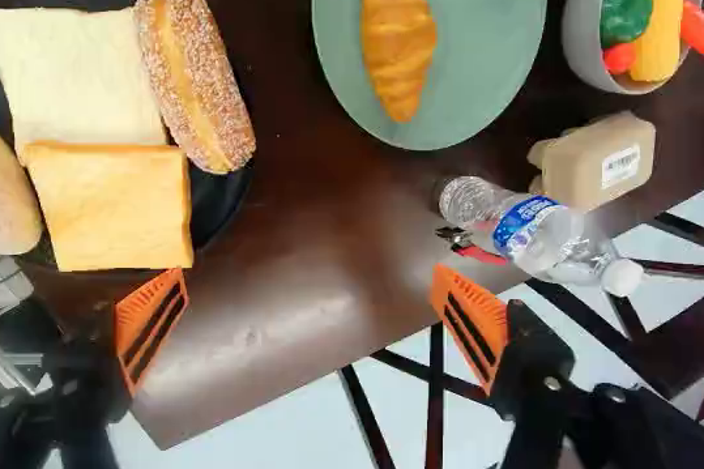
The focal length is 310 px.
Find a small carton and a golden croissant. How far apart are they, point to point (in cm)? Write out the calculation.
Small carton: at (597, 161), depth ≈ 33.8 cm
Golden croissant: at (400, 35), depth ≈ 26.6 cm
Offset across the image ≈ 25.7 cm
Depth offset = 33.8 - 26.6 = 7.2 cm
Distance = √(offset across the image² + depth offset²) = √(25.7² + 7.2²) = 26.7 cm
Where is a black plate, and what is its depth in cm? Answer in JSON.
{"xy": [227, 201], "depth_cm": 30.1}
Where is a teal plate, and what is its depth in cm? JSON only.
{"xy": [493, 82], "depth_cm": 33.8}
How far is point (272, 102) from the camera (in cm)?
29.8
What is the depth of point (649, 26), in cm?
30.1
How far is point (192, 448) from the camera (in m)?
1.29
